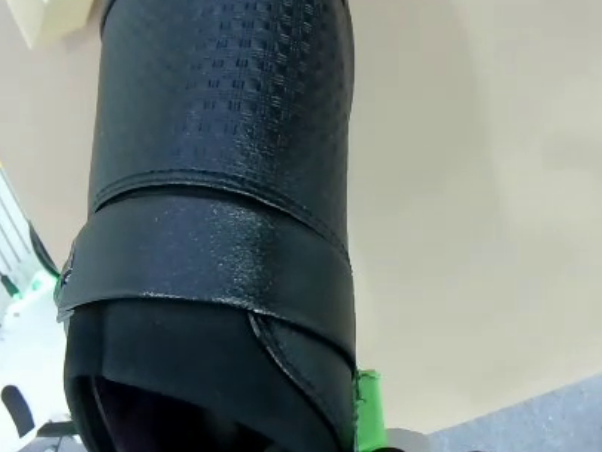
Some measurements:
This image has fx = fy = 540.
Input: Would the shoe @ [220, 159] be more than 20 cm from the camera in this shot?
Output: nope
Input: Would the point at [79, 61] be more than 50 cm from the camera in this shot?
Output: nope
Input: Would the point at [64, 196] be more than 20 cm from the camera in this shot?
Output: yep
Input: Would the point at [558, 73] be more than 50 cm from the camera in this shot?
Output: nope
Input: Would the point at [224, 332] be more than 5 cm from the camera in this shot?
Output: yep
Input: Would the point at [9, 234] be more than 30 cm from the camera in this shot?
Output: yep
